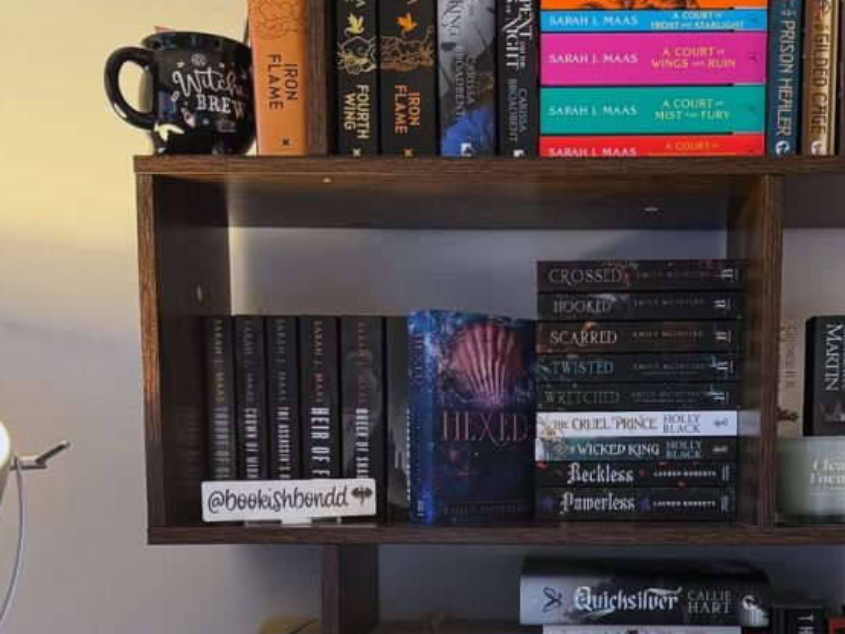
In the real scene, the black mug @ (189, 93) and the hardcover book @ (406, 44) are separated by 18 centimeters, point to point.
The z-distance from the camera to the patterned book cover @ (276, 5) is 139 centimeters.
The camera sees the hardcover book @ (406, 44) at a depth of 140 centimeters.
